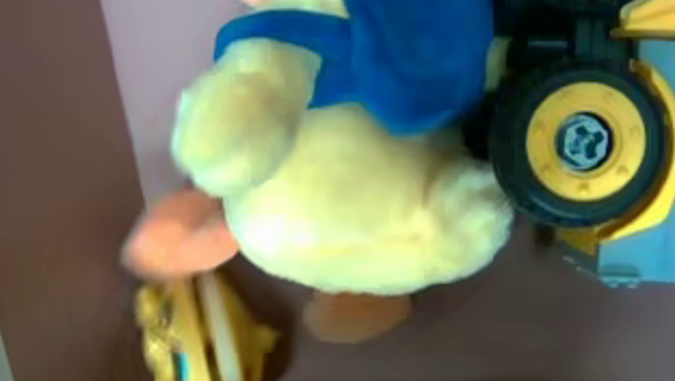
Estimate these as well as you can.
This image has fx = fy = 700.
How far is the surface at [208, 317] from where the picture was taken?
Looks like 194 mm.
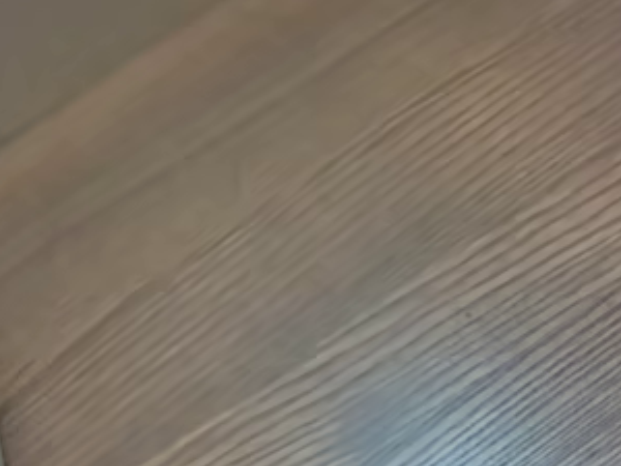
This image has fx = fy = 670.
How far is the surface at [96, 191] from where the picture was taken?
Looks like 531 mm.
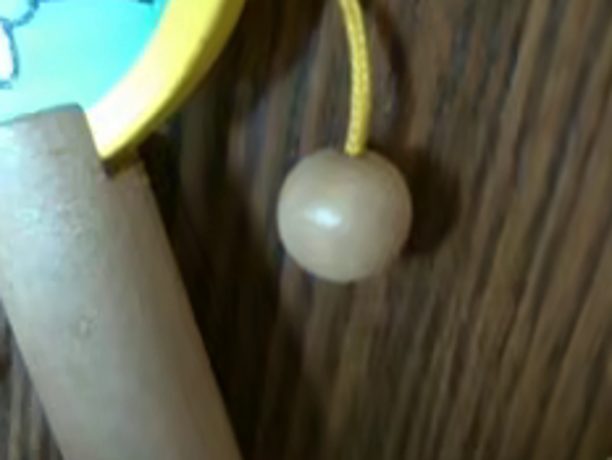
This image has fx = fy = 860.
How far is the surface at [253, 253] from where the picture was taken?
Looks like 83 mm.
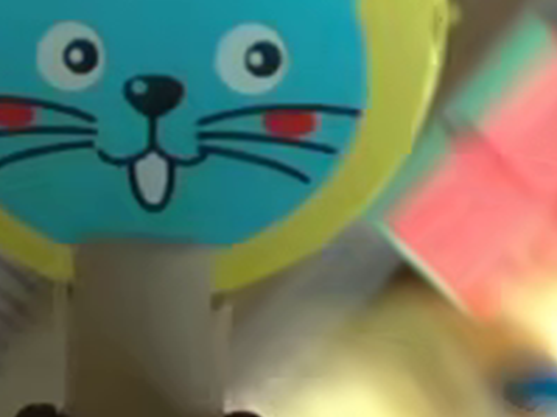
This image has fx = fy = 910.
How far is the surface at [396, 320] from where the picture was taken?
Looks like 205 mm.
